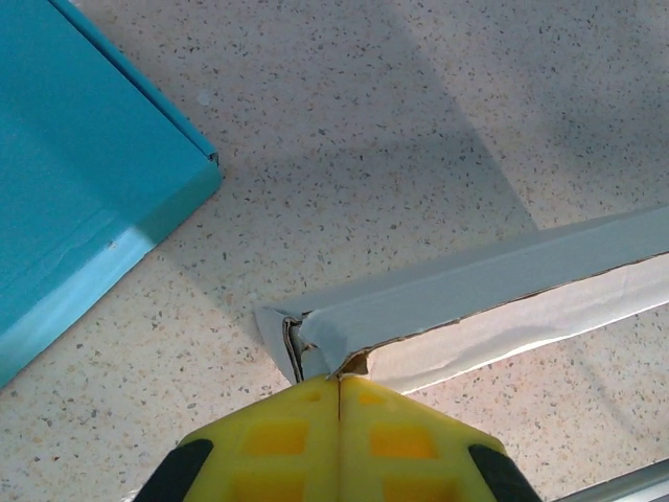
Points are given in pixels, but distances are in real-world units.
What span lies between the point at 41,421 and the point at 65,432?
0.041ft

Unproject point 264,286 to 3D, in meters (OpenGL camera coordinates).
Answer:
(-0.040, -0.020, -0.234)

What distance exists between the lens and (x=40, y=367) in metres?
0.203

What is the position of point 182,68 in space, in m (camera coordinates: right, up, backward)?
(-0.090, 0.108, -0.240)

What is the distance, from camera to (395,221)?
0.257 meters

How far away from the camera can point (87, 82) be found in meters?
0.198

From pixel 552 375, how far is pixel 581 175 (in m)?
0.146

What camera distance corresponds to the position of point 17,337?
18.1 centimetres

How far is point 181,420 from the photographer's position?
0.214m

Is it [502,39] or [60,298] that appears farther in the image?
[502,39]

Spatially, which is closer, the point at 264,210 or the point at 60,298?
the point at 60,298

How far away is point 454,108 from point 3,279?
0.273 meters

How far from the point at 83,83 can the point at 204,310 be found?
5.07 inches

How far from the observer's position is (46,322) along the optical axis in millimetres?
190

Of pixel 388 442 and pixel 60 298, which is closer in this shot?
pixel 388 442

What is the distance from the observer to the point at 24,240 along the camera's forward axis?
0.596ft

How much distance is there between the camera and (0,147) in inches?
7.28

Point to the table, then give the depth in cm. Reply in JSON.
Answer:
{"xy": [418, 158], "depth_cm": 26.7}
